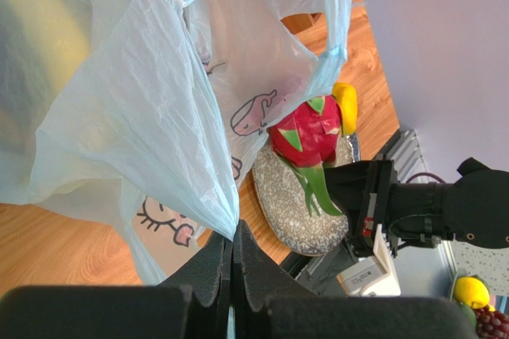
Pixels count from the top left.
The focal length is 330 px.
L/R offset to the speckled round plate at (312, 234) from the tips? Measure in m.
=> Right by 0.122 m.
Which way should I jog the tool to line it up with the bag at (41, 104), left or right?
=> Left.
How far across, left or right, is the yellow fruit at (343, 91) from the jaws? Measure in m.
=> Right by 0.159 m.
Find the distance between the speckled round plate at (312, 234) and the camera. Measure in m.
=> 0.520 m.
